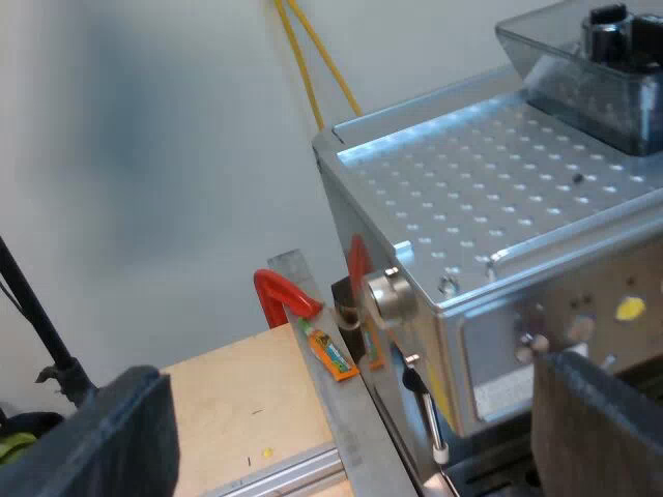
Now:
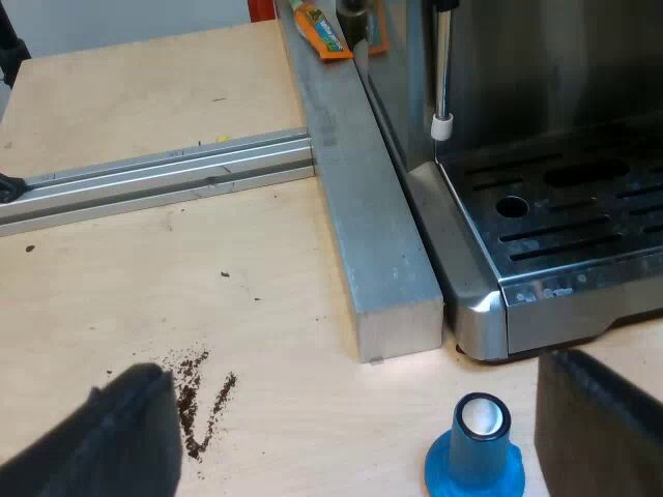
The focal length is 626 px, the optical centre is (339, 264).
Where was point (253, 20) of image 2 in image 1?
[270, 326]
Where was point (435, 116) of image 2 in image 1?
[435, 447]
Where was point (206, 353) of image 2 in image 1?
out of view
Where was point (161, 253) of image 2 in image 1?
out of view
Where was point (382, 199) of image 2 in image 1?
out of view
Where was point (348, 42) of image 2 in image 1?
[353, 358]
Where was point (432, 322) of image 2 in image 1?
out of view
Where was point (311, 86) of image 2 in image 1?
[332, 406]
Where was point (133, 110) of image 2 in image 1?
[189, 433]
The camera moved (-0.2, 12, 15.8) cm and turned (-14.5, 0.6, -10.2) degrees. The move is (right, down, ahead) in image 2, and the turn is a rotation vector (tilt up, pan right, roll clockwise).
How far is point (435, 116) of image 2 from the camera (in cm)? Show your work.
Match in image 1: (435, 447)
Lens distortion: small
Without the rotation = (435, 447) rotated by (14.5, -0.6, 10.2) degrees = (406, 297)
Parallax in y = 297 - 116 = 181 px
Pixels from centre = 297 - 264 = 33 px
Depth = (focal length * move down - pixels from centre * move ahead) / parallax = (626 * 12 - 33 * 15.8) / 181 = (7512 - 521.4) / 181 = 6990.6 / 181 = 38.6 cm
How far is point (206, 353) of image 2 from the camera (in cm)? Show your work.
Match in image 1: out of view, so can't triangulate
Depth: about 40.1 cm
